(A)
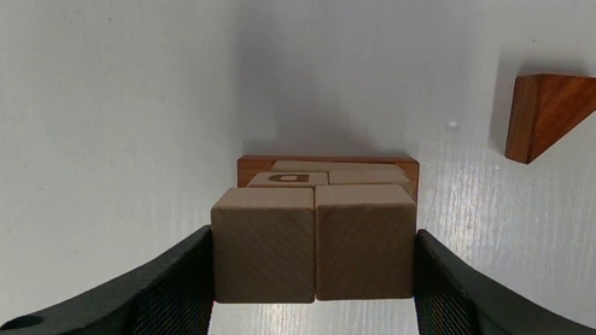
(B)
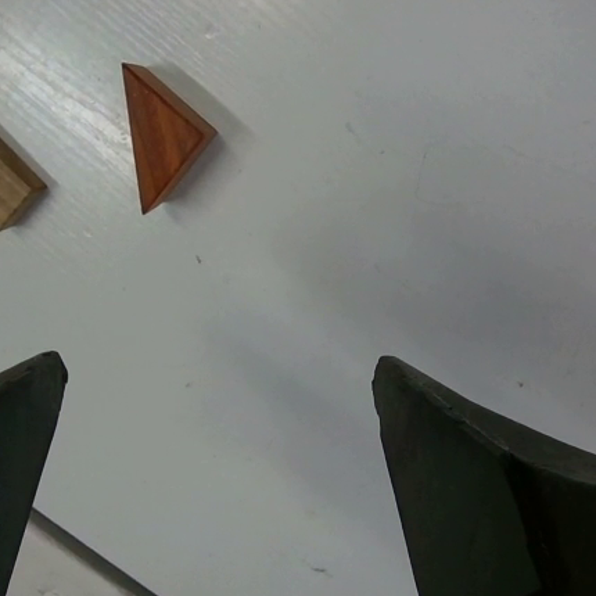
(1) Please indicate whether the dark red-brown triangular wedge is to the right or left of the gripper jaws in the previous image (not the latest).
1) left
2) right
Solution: 2
